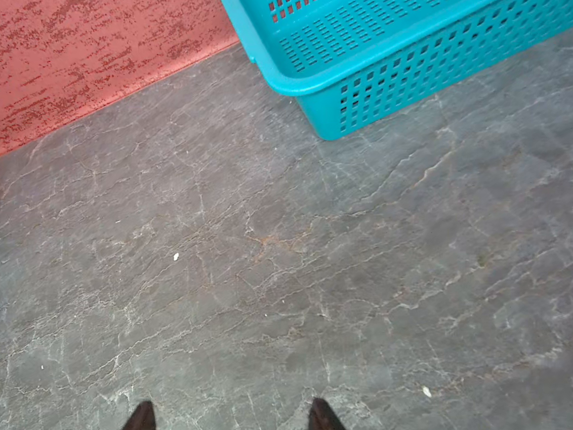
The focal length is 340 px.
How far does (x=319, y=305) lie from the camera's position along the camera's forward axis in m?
0.283

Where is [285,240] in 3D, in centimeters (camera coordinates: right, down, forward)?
(-0.4, 2.2, 31.7)

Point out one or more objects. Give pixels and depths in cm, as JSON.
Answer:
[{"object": "teal basket", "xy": [430, 69], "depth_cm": 31.5}]

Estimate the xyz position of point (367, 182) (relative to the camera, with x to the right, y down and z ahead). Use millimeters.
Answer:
(69, -27, 328)

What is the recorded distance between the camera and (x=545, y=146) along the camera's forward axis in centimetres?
31.1

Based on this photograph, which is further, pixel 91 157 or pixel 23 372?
pixel 91 157

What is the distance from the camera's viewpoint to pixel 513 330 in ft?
0.829

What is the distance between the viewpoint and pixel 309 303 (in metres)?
0.285

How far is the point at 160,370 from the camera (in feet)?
0.915

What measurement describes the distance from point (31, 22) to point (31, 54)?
0.043m

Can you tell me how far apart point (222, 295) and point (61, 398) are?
177 mm

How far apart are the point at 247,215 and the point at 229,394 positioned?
0.153 meters

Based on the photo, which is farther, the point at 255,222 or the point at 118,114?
the point at 118,114

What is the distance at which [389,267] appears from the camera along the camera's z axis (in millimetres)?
287

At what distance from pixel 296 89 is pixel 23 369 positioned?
0.362 metres

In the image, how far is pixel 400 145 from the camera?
340 millimetres

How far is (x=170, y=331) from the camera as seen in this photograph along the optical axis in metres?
0.294

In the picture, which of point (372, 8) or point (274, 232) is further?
point (372, 8)
